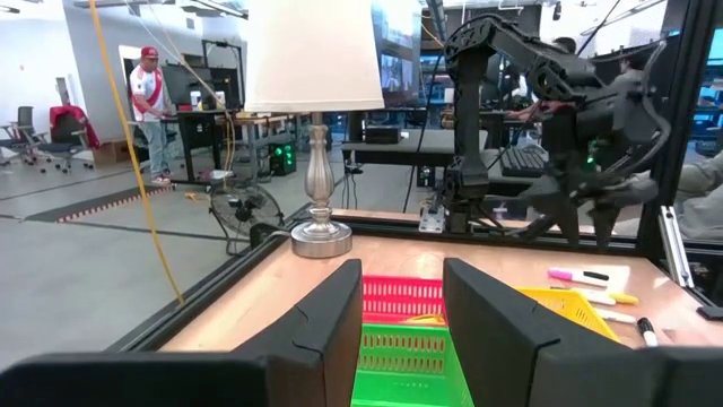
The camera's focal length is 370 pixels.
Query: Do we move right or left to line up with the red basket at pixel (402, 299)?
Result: Going by the photo, right.
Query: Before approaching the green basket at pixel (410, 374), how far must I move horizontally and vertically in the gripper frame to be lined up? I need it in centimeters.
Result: The gripper should go 4.1cm to the right and 26.2cm down.
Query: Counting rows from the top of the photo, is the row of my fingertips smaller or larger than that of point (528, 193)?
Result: The row number is larger for the fingertips.
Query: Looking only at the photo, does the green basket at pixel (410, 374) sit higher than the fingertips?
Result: No.
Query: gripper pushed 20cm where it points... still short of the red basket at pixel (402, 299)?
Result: Yes
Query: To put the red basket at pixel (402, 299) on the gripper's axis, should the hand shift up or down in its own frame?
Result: In the gripper's frame, the vertical direction toward the red basket at pixel (402, 299) is down.
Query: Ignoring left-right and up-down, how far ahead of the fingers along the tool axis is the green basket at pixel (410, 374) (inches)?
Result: The green basket at pixel (410, 374): 8.9in.
